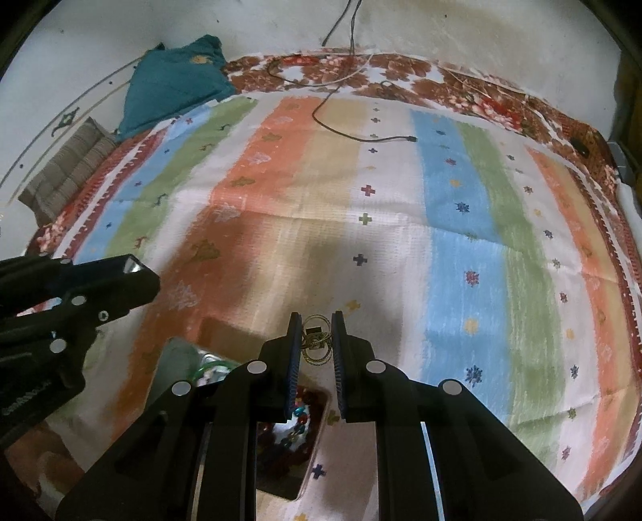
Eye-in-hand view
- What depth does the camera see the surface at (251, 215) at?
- That's 31.9 centimetres.
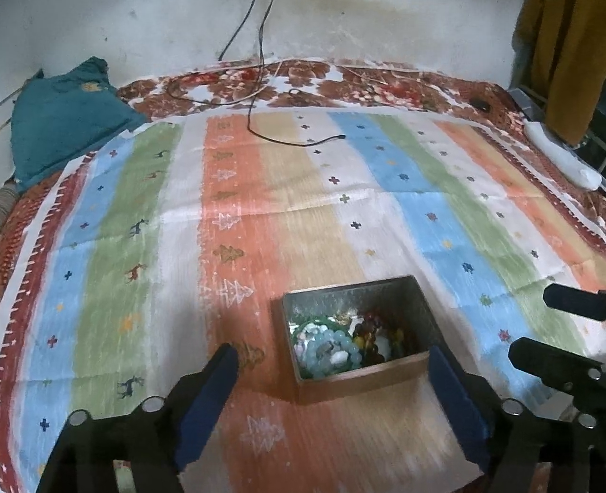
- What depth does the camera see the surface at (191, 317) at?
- That's 30.4 centimetres.
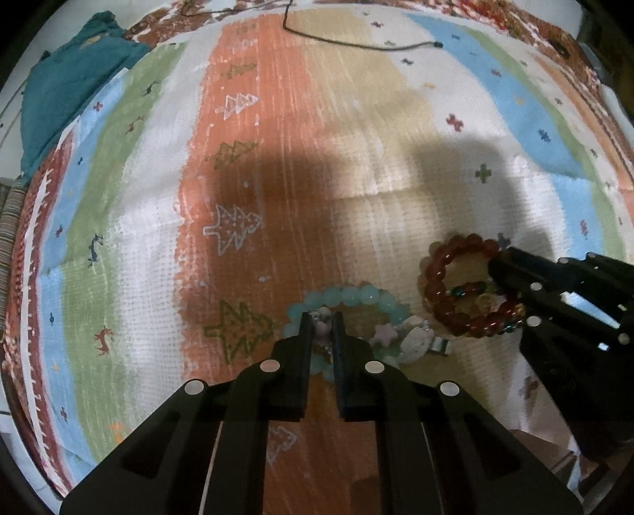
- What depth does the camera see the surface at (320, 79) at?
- That's 18.5 centimetres.
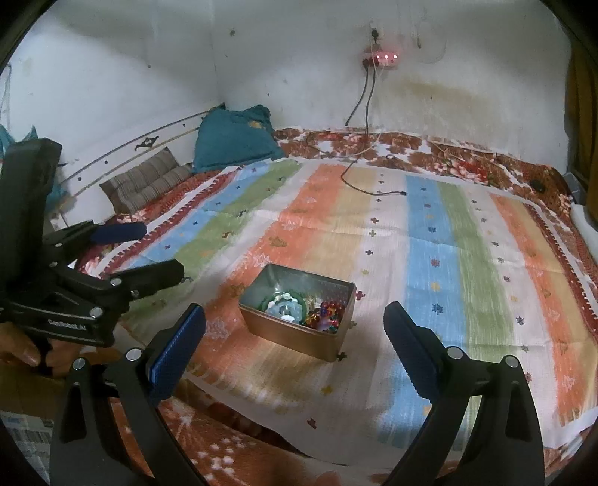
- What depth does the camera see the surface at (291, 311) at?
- That's 34.6 centimetres.
